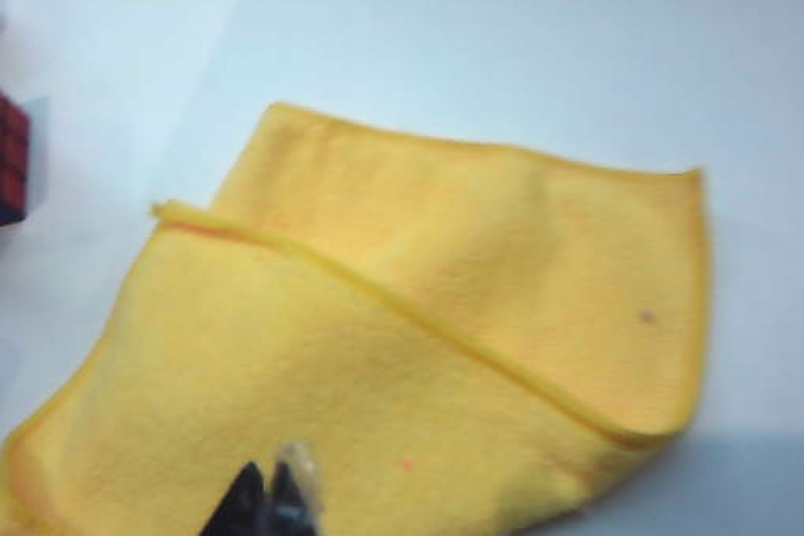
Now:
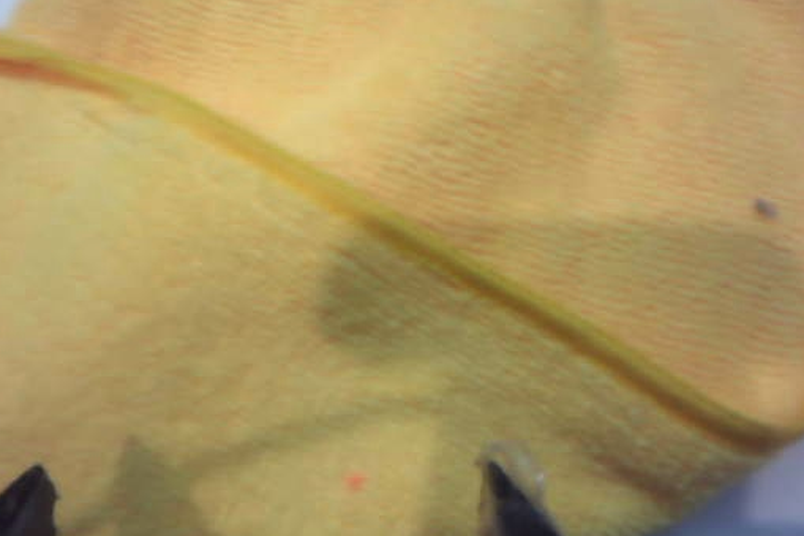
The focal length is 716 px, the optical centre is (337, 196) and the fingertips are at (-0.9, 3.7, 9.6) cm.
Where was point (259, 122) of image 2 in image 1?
[350, 262]
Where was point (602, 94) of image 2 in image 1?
[547, 248]
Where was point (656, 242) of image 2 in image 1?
[584, 336]
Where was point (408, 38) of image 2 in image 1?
[432, 215]
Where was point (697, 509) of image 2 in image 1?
[607, 487]
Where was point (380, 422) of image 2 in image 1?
[419, 431]
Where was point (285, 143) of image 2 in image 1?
[364, 273]
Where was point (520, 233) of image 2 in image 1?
[501, 327]
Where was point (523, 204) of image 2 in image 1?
[502, 311]
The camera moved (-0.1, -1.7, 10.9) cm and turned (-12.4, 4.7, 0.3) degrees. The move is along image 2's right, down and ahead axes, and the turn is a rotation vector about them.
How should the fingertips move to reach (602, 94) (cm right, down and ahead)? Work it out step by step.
Same point in image 1: (547, 248)
Lens distortion: small
Corrected for the turn = (547, 248) rotated by (12.4, -4.7, -0.3) degrees = (486, 92)
Shift in x = 486 - 602 = -116 px
Pixels from centre = 486 - 337 = 149 px
Depth = (focal length * move right - pixels from centre * move ahead) / shift = (716 * (-0.1) - 149 * 10.9) / (-116) = (-71.6 - 1624.1) / (-116) = -1695.7 / (-116) = 14.6 cm
Right of the camera = (x - centre x) * depth / focal length = (602 - 337) * 14.6 / 716 = 5.4 cm
Down from the camera = (y - centre y) * depth / focal length = (94 - 196) * 14.6 / 716 = -2.1 cm
Offset = (right, down, depth) - fingertips = (5.4, -2.1, 14.6) - (-0.9, 3.7, 9.6) = (6.3, -5.8, 5.0) cm
Between the fingers? no
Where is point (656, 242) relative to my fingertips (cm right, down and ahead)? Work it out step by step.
Same point in image 1: (584, 336)
Lens distortion: small
Corrected for the turn = (584, 336) rotated by (12.4, -4.7, -0.3) degrees = (516, 177)
Shift in x = 516 - 656 = -140 px
Pixels from centre = 516 - 337 = 179 px
Depth = (focal length * move right - pixels from centre * move ahead) / shift = (716 * (-0.1) - 179 * 10.9) / (-140) = (-71.6 - 1951.1) / (-140) = -2022.7 / (-140) = 14.4 cm
Right of the camera = (x - centre x) * depth / focal length = (656 - 337) * 14.4 / 716 = 6.4 cm
Down from the camera = (y - centre y) * depth / focal length = (242 - 196) * 14.4 / 716 = 0.9 cm
Offset = (right, down, depth) - fingertips = (6.4, 0.9, 14.4) - (-0.9, 3.7, 9.6) = (7.3, -2.8, 4.8) cm
Between the fingers? no
